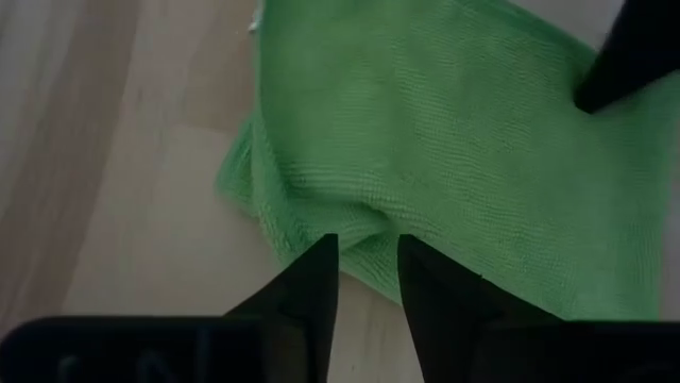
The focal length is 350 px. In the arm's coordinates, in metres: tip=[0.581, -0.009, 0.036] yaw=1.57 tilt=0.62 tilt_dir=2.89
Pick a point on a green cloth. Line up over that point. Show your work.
Green cloth: pixel (446, 149)
Spot straight below the gripper: (354, 260)
Error right in the picture ≈ 0.041 m
Error up in the picture ≈ 0.048 m
Picture right, in the arm's axes = (cos(yaw), sin(yaw)) = (cos(1.57), sin(1.57)) = (0.001, 1.000)
Picture up, in the arm's axes = (-sin(yaw), cos(yaw)) = (-1.000, 0.001)
Move = error right × picture right + error up × picture up = 0.041 × (0.001, 1.000) + 0.048 × (-1.000, 0.001) = (-0.048, 0.041) m
Target = tip + move = (0.581, -0.009) + (-0.048, 0.041) = (0.533, 0.032) m
Length of the move = √((-0.048)² + 0.041²) = 0.063 m
Already lined up (within 0.02 m)? 0.063 ≥ 0.02, so no
